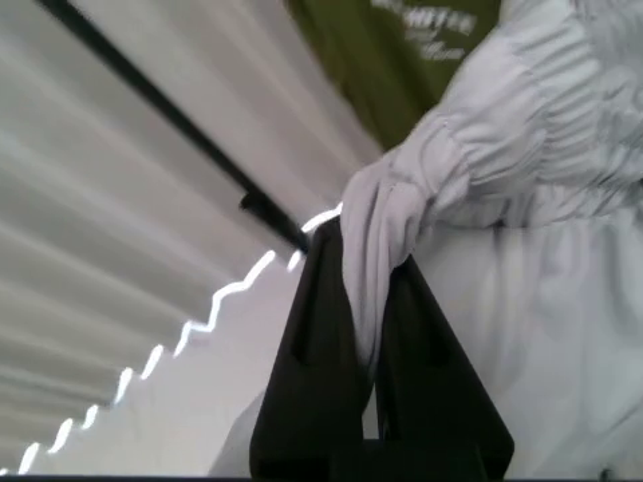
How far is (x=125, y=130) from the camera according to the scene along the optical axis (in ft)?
3.509

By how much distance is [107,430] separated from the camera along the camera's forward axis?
1.566 metres

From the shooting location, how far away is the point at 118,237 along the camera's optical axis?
126.3cm

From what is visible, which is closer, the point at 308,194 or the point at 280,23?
the point at 280,23

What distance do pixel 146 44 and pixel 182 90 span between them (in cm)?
13.2

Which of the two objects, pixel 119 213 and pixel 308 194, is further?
pixel 308 194

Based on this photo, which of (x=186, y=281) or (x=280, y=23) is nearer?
(x=280, y=23)

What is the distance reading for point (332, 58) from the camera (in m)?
0.647

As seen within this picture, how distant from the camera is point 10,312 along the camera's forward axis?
1.247 meters

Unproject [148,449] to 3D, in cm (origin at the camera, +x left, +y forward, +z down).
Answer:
(57.9, 142.8, 69.5)

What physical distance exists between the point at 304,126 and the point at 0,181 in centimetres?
78.5

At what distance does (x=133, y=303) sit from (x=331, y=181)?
76.5 cm

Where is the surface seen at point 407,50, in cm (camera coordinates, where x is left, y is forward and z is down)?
(-10.9, 55.2, -24.2)

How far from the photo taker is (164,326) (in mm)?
1530

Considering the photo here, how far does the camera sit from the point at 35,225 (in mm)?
1121

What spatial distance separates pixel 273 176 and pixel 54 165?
0.590 metres

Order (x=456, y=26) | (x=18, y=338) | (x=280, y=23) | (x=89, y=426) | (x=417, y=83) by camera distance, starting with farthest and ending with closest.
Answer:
1. (x=89, y=426)
2. (x=18, y=338)
3. (x=280, y=23)
4. (x=417, y=83)
5. (x=456, y=26)

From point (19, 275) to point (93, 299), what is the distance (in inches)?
8.61

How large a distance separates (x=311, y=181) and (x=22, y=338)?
1.027 metres

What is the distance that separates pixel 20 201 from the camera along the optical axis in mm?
1070

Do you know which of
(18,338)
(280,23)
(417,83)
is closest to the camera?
(417,83)

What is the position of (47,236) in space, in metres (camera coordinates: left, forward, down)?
(0.739, 1.153, -0.013)

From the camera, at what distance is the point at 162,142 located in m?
1.129
